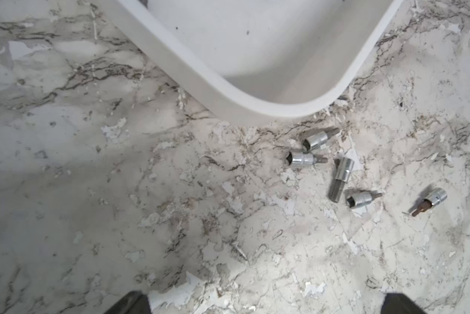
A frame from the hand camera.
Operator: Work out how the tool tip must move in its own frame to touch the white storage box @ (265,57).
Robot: Right 0.1 cm, up 7.0 cm and forward 13.4 cm.
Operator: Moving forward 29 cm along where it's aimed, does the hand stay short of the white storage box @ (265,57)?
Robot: No.
